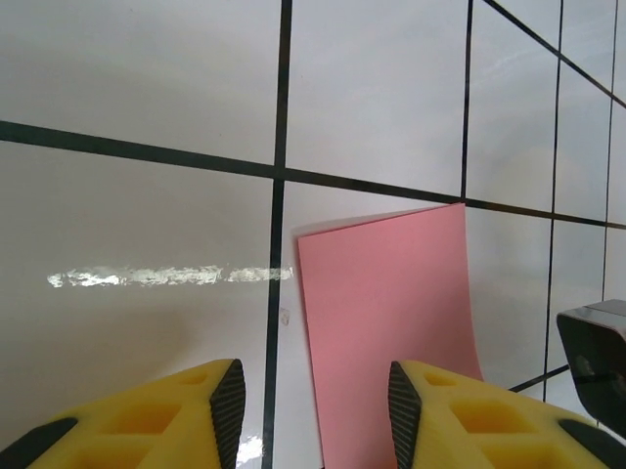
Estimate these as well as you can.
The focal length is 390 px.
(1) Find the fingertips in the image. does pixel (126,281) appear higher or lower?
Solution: higher
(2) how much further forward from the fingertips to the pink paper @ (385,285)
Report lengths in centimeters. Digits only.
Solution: 5.6
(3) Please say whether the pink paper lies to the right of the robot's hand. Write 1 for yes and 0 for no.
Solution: 1
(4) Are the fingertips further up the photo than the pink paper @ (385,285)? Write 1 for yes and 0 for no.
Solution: 0
